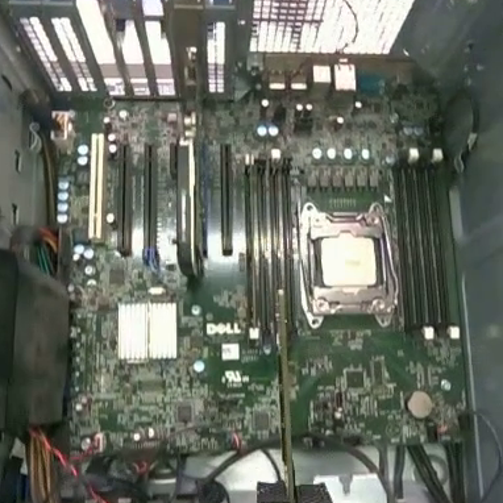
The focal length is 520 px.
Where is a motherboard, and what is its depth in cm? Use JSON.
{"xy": [200, 252], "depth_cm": 37.3}
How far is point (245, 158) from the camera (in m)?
0.432
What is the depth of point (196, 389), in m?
0.399
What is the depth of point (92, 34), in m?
0.355
